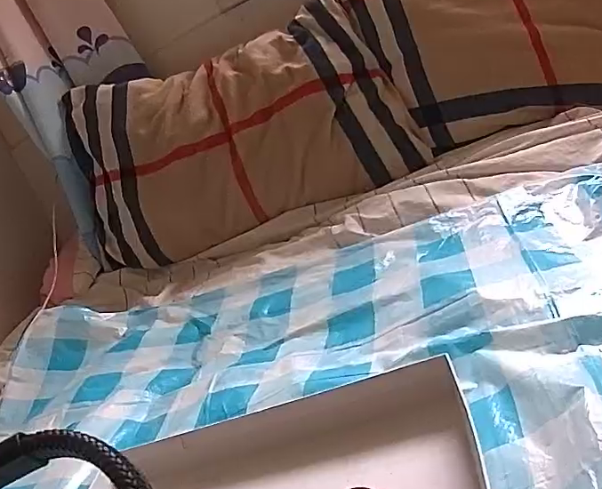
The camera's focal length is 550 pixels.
Order the surface at (193, 94) and the surface at (385, 254) by distance to the camera: which is closest? the surface at (385, 254)
How far into the scene is the surface at (256, 336), counting from the camera? Roughly is fine. ~64cm
Between the surface at (362, 181) and the surface at (249, 15), which is at greater depth? the surface at (249, 15)
Given the surface at (362, 58) and the surface at (31, 148), return the one closer to the camera. the surface at (362, 58)
